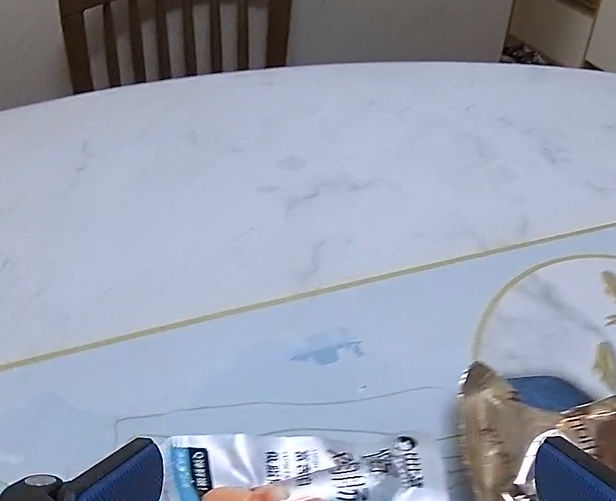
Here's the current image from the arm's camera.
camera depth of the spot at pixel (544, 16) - 2.71 metres
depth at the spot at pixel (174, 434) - 0.24 metres
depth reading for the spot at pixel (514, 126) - 0.50 metres
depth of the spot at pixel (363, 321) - 0.30 metres
